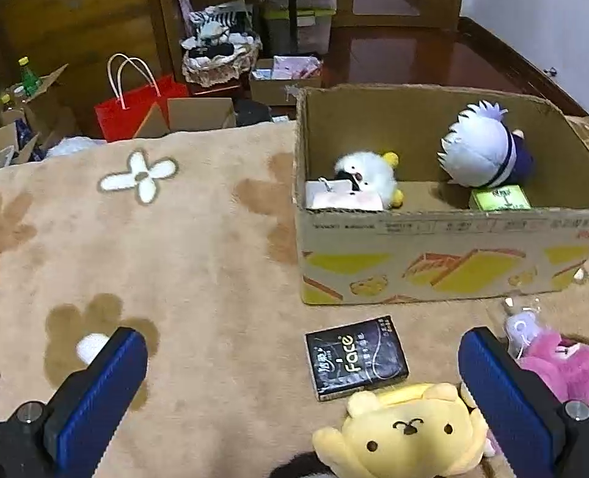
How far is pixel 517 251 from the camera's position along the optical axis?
229mm

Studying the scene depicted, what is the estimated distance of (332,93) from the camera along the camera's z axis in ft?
0.968

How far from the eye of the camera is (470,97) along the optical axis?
289 mm

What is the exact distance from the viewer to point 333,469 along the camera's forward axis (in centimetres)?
19.7

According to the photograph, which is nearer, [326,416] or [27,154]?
[326,416]

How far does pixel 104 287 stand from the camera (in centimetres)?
30.8

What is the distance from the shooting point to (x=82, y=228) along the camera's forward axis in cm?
35.5

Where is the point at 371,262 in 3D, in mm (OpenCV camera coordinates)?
(51, 16, 245)

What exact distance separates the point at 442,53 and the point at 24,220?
74.56 inches

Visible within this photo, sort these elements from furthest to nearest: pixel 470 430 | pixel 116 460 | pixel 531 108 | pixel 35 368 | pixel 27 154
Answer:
pixel 27 154 → pixel 531 108 → pixel 35 368 → pixel 116 460 → pixel 470 430

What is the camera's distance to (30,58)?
1.082m

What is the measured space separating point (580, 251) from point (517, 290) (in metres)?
0.063

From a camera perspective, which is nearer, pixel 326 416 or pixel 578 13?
pixel 326 416

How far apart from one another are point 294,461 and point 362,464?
0.173 ft

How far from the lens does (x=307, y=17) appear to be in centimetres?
131.4

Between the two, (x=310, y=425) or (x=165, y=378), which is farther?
(x=165, y=378)

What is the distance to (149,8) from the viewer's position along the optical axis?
1.026 metres

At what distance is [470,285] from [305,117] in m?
0.188

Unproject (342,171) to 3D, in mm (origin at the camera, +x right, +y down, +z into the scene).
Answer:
(42, -60, 329)

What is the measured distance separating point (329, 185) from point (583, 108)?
148.2 cm

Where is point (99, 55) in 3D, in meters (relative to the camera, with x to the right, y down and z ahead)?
(-0.738, -0.680, 1.156)

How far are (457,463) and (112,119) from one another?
0.891m

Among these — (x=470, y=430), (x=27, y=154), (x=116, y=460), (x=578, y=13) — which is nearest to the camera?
(x=470, y=430)
